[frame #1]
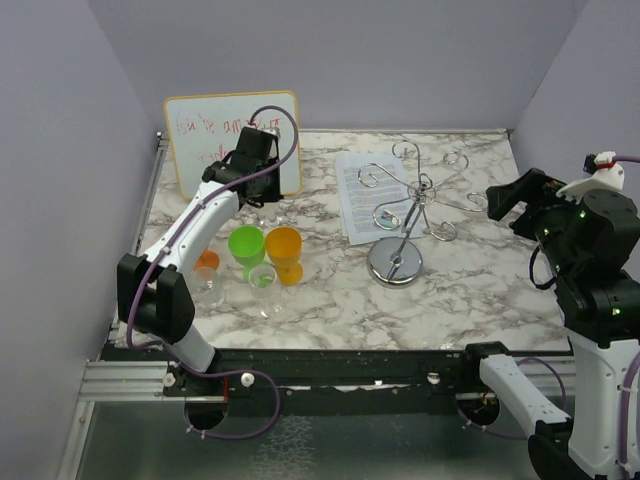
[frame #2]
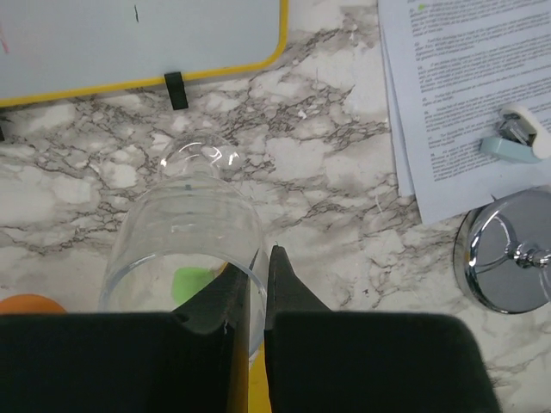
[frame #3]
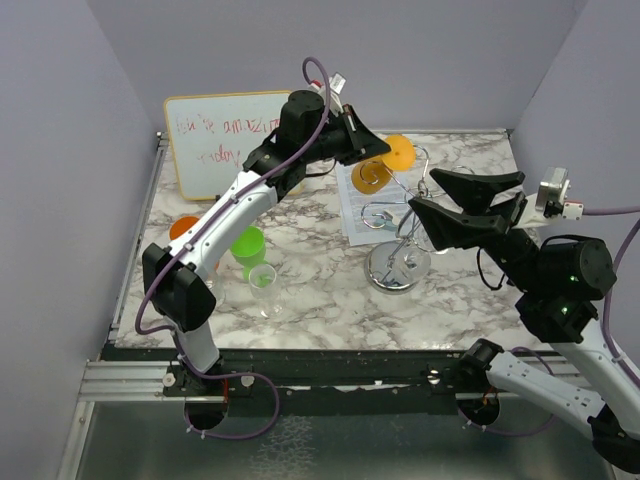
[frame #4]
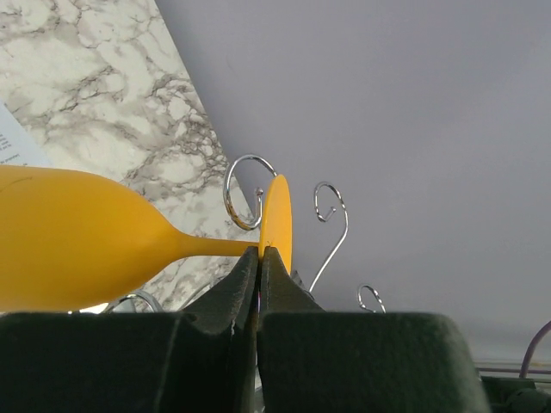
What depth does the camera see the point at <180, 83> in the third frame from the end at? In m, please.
0.264 metres
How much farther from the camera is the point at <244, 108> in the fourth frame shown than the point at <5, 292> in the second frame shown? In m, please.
0.401 metres
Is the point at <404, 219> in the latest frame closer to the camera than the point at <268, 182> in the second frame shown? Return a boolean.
false
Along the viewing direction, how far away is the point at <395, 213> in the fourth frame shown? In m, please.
0.658 metres
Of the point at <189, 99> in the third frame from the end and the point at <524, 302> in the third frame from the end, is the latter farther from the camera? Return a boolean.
true
